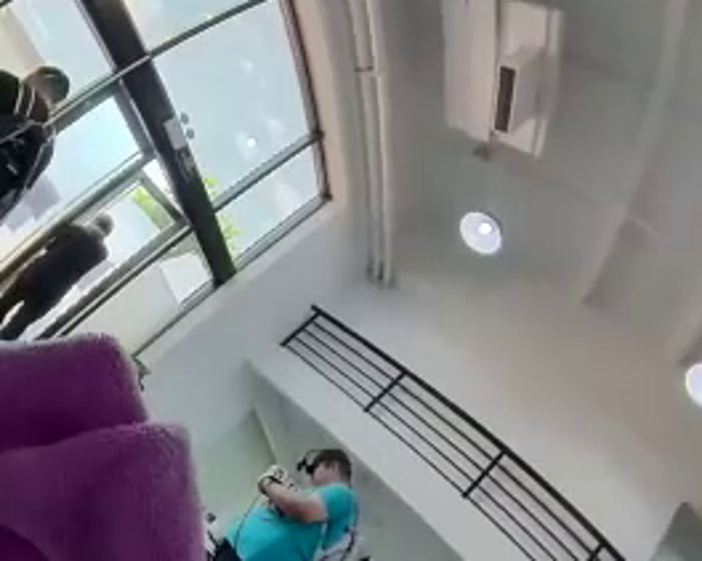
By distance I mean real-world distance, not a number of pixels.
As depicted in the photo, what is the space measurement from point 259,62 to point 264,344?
346.2 cm

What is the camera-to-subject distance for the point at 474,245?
5449 mm

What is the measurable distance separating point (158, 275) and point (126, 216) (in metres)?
0.82

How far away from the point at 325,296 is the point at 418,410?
2.17 meters

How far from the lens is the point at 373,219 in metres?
6.11

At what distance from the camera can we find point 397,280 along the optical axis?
6.69 m

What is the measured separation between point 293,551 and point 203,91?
4003mm

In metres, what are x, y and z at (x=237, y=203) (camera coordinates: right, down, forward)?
(-1.248, -0.940, 4.813)

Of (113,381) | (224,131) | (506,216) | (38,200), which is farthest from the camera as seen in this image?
(506,216)

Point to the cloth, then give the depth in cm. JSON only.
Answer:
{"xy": [57, 493], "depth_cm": 6.1}

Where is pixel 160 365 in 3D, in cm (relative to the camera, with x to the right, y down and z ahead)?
(-212.1, 91.0, 424.0)

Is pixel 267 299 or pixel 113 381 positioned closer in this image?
pixel 113 381

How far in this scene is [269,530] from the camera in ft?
5.32

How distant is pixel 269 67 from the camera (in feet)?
14.61

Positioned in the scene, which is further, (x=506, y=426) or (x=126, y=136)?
(x=506, y=426)

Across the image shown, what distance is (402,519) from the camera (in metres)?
4.47

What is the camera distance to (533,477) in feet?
15.20

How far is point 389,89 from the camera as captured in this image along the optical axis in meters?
4.88
